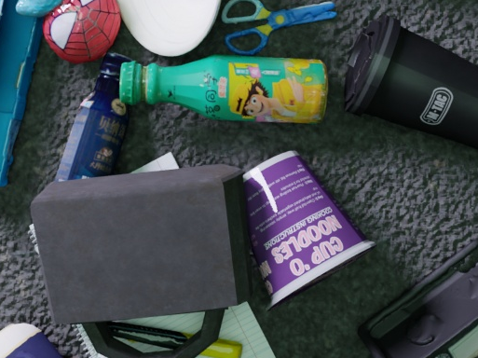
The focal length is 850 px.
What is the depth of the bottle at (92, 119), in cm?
90.9
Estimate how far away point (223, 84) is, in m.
0.848
